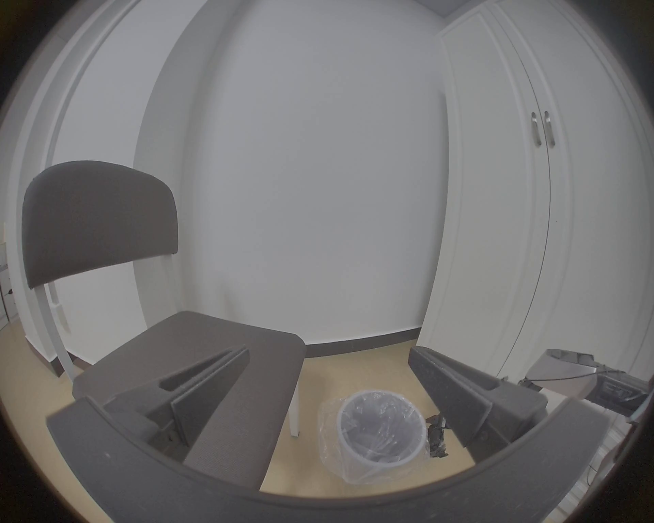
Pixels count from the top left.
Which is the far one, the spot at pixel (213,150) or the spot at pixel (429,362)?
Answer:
the spot at pixel (213,150)
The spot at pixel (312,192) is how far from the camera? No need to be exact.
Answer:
68 cm
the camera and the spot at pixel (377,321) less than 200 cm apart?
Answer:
yes
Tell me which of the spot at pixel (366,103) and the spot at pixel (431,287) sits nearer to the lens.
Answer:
the spot at pixel (366,103)
